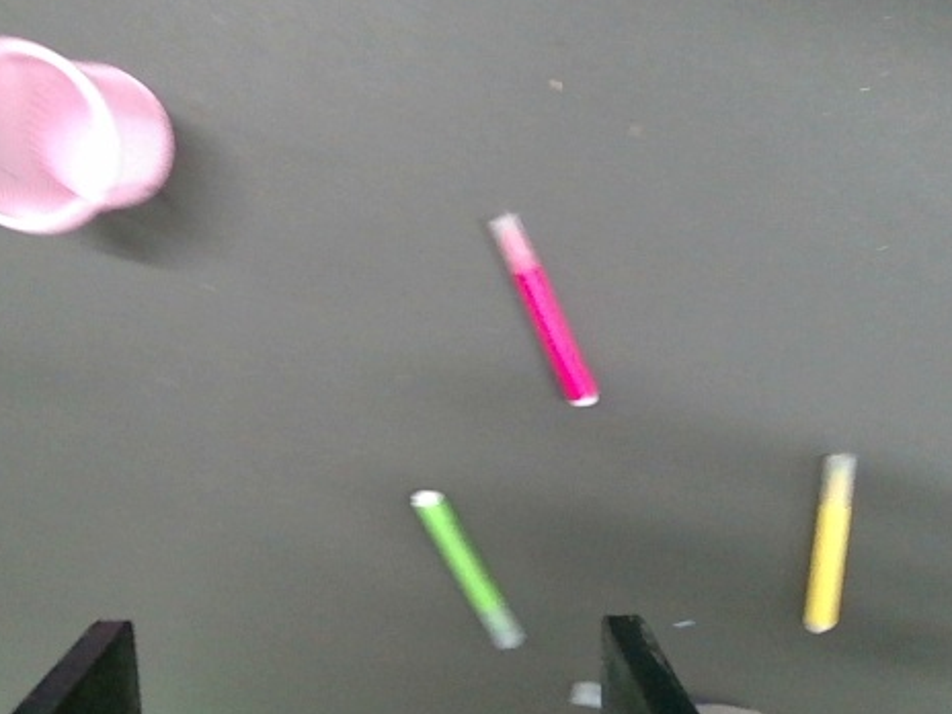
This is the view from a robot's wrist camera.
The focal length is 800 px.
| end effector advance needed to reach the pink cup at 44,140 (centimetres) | 33.0 |
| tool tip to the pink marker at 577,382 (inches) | 14.3 |
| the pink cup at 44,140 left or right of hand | left |
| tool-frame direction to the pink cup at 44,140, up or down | up |
